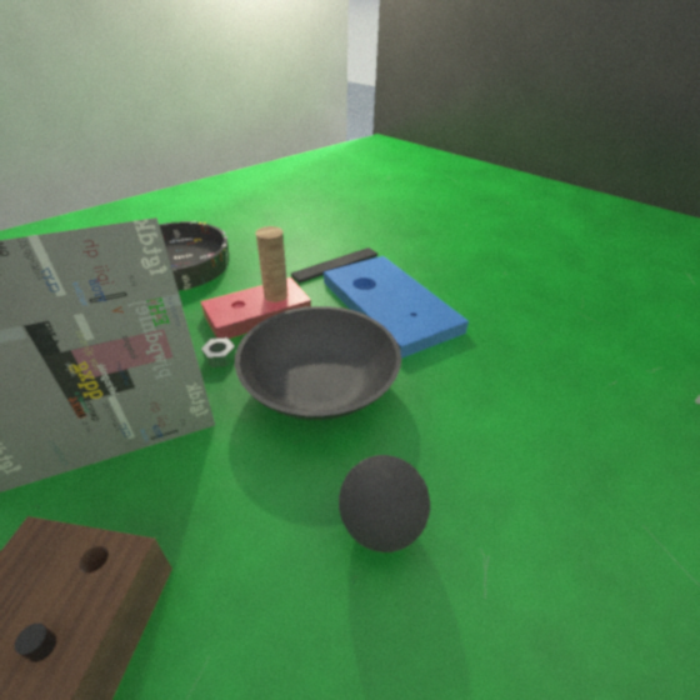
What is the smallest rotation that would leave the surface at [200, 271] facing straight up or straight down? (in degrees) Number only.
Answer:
86
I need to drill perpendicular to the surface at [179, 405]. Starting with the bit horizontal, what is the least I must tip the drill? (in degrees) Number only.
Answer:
0
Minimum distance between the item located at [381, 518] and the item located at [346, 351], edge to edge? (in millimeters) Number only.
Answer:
33
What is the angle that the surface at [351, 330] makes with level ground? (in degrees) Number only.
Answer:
52
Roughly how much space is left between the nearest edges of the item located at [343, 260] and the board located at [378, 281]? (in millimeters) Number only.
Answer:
11
